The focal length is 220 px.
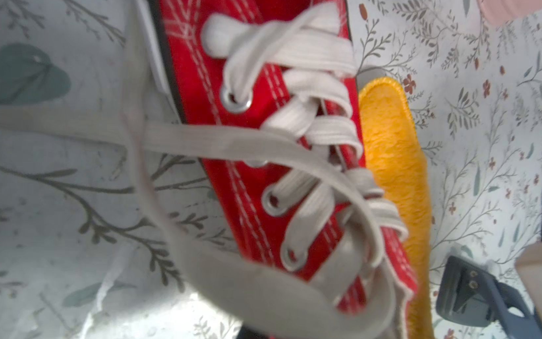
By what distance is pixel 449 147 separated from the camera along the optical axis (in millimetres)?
196

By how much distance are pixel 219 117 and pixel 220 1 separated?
3.8cm

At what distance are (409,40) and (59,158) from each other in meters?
0.218

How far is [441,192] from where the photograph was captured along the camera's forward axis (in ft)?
0.644

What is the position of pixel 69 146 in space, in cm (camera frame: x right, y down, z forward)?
(-7.7, -0.8, 9.0)

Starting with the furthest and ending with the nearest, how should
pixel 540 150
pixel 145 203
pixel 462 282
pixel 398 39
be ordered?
1. pixel 540 150
2. pixel 462 282
3. pixel 398 39
4. pixel 145 203

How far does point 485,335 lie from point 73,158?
17.08 inches

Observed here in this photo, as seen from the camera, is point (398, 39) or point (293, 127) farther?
point (398, 39)

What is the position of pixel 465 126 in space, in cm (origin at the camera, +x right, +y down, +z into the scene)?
(19.1, -3.9, 20.4)

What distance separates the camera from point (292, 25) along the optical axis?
0.254 feet

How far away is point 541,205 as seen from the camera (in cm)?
30.7

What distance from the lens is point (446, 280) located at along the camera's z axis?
205 millimetres

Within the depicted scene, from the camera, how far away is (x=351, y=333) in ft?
0.208

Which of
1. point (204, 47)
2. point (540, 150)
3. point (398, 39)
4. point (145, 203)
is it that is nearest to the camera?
point (204, 47)

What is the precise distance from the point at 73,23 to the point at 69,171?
0.052 metres

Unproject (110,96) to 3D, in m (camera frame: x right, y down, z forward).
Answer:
(-0.064, -0.028, 0.094)

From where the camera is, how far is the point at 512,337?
16.5 cm

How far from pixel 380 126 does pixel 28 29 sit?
0.166 metres

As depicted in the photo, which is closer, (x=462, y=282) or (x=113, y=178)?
(x=113, y=178)

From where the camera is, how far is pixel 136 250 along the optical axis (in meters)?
0.102

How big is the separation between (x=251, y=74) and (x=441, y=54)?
0.642 ft

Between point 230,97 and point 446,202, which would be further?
point 446,202

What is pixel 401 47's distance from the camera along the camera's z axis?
0.160 m
